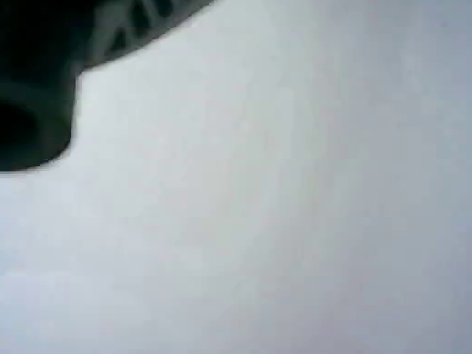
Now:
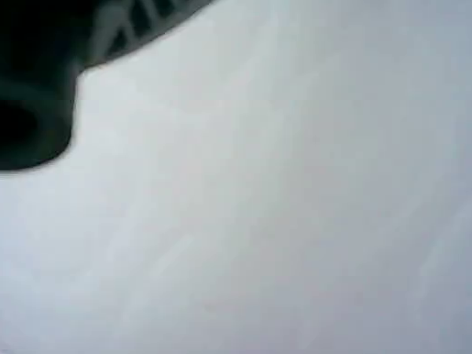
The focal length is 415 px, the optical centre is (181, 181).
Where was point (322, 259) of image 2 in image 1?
[337, 226]
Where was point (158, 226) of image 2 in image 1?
[140, 198]
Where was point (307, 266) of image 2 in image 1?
[319, 235]
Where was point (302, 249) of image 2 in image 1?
[314, 217]
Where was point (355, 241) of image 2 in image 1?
[378, 204]
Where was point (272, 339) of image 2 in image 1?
[277, 316]
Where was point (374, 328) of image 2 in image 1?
[396, 300]
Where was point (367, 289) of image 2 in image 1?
[389, 258]
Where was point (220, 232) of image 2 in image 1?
[215, 201]
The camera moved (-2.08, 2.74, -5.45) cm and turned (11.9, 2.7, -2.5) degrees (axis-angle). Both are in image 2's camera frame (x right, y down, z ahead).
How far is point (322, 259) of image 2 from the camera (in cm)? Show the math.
Match in image 1: (337, 226)
Lens distortion: small
Corrected for the turn = (337, 226) rotated by (-11.9, -2.7, 2.5) degrees = (318, 322)
Disparity in y = 322 - 259 = 63 px
Pixels from centre = 322 - 181 = 141 px
Depth = (focal length · move down - pixels from centre · move ahead) / disparity = (415 · 2.74 - 141 · (-5.45)) / 63 = (1137.1 - (-768.45)) / 63 = 1905.55 / 63 = 30.2 cm
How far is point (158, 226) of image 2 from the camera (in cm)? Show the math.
Match in image 1: (140, 198)
Lens distortion: small
Corrected for the turn = (140, 198) rotated by (-11.9, -2.7, 2.5) degrees = (116, 284)
Disparity in y = 284 - 226 = 58 px
Pixels from centre = 284 - 181 = 103 px
Depth = (focal length · move down - pixels from centre · move ahead) / disparity = (415 · 2.74 - 103 · (-5.45)) / 58 = (1137.1 - (-561.35)) / 58 = 1698.45 / 58 = 29.3 cm
